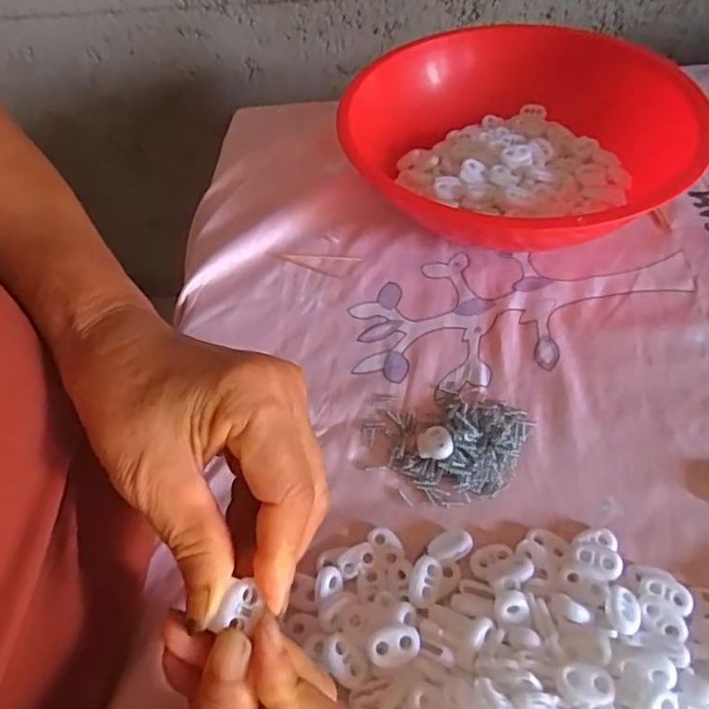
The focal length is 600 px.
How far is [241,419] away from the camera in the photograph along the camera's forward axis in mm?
222

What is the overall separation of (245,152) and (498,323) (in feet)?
0.917

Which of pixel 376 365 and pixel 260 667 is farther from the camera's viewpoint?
pixel 376 365

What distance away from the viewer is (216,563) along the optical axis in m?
0.227

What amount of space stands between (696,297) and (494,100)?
0.745ft

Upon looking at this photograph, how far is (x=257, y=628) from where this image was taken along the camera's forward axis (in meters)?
0.223

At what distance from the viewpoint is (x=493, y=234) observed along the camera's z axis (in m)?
0.378

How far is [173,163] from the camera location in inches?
32.18

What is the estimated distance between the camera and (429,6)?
676mm

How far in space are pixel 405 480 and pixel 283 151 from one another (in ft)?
1.059

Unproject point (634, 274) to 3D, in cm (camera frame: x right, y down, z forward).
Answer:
(19.2, -5.5, 40.4)

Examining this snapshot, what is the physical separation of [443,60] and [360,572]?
0.380 m

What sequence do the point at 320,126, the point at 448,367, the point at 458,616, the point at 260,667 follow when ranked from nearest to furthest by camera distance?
the point at 260,667, the point at 458,616, the point at 448,367, the point at 320,126

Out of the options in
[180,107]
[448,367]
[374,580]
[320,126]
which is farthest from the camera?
[180,107]

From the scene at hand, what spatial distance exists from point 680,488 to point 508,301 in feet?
0.491

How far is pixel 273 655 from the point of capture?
0.714ft

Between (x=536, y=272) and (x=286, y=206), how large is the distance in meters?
0.202

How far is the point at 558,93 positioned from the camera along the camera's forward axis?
47.3cm

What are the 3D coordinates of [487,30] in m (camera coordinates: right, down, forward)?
(0.111, -0.270, 0.478)

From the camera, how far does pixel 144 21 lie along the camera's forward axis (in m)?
0.685

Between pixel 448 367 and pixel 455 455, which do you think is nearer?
pixel 455 455

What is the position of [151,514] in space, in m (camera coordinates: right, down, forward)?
(-0.074, 0.058, 0.228)

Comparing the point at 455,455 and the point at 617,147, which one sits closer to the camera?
the point at 455,455
